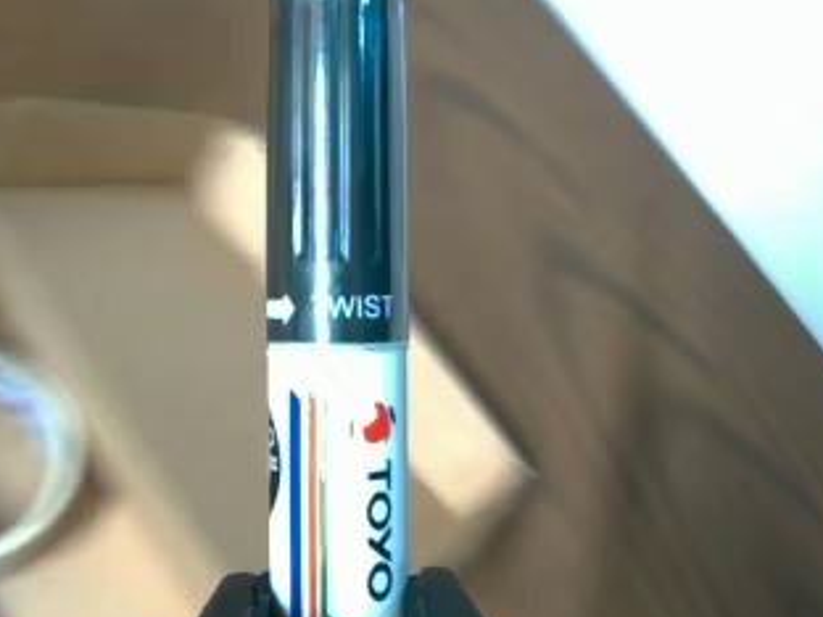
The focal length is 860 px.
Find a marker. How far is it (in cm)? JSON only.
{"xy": [338, 315], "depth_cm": 8.5}
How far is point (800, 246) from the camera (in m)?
0.436
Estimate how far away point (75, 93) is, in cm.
41.7
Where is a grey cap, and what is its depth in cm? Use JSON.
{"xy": [338, 11], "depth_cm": 8.6}
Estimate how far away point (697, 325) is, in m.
0.435
